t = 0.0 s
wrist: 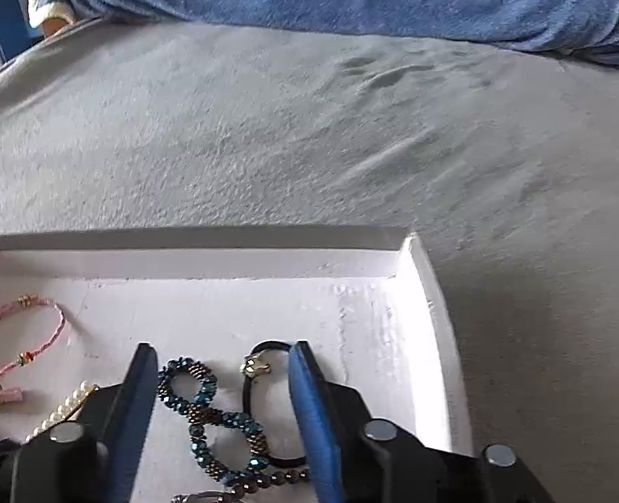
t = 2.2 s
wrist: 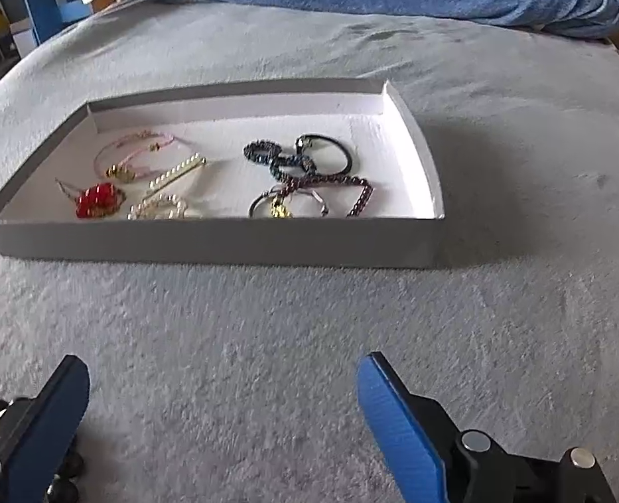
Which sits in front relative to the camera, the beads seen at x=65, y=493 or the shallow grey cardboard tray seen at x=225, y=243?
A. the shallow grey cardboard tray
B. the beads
B.
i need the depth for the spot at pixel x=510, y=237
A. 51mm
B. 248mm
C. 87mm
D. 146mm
B.
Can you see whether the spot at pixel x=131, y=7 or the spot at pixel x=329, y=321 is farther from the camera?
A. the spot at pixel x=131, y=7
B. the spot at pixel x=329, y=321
A.
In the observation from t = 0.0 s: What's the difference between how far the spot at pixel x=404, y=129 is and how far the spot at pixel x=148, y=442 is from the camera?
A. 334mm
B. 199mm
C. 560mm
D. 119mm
B.
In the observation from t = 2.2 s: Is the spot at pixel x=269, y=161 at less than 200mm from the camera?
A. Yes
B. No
B.
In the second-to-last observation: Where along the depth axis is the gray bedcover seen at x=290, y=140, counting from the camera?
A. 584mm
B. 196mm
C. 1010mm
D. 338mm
D.
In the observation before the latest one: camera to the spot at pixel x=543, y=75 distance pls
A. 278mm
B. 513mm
B.
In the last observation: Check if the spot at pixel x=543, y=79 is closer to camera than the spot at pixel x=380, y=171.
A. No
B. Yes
A.
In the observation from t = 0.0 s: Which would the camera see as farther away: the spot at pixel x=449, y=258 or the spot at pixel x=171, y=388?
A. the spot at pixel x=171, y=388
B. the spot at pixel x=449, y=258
B.
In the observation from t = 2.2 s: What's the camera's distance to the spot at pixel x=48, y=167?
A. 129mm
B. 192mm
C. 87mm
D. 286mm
D.
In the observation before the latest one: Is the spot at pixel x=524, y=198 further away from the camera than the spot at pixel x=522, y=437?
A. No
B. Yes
B.
